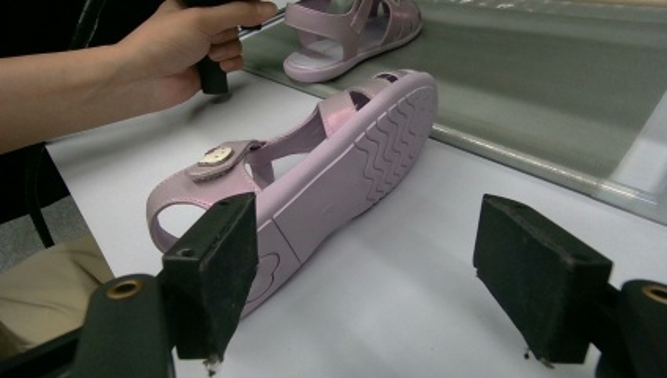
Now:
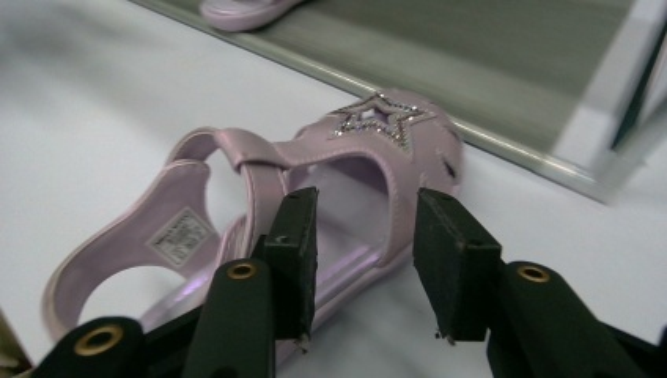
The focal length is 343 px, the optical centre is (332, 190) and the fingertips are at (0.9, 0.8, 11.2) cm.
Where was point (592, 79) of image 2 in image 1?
[652, 115]
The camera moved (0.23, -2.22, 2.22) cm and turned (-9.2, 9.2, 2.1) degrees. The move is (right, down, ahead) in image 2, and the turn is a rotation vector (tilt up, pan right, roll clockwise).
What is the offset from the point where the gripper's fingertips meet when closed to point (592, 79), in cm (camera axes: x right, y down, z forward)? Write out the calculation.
In image 1: (652, 115)
Lens distortion: small
Corrected for the turn = (652, 115) rotated by (9.2, -9.2, -2.1) degrees = (570, 58)
Parallax in x = 570 - 592 = -22 px
Pixels from centre = 570 - 332 = 238 px
Depth = (focal length × move right - pixels from centre × move ahead) / parallax = (343 × 0.23 - 238 × 2.22) / (-22) = (78.89 - 528.36) / (-22) = -449.47 / (-22) = 20.4 cm
Right of the camera ≈ 15.7 cm
Down from the camera ≈ -6.7 cm
From the fingertips = (right, down, depth) - fingertips = (15.7, -6.7, 20.4) - (0.9, 0.8, 11.2) = (14.8, -7.5, 9.2) cm
Between the fingers? no
